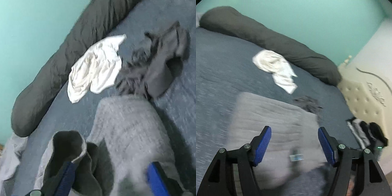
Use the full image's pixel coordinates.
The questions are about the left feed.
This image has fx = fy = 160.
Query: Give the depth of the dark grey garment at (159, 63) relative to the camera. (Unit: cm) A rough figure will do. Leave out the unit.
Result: 23
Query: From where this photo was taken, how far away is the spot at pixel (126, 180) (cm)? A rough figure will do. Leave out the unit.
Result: 13
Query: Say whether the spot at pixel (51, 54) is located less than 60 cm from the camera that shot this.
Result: No.
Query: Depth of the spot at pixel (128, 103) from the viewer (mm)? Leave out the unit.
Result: 218
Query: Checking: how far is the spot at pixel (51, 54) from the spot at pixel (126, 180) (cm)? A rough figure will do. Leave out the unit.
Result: 116
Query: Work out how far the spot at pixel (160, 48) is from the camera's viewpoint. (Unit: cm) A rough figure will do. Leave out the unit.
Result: 27
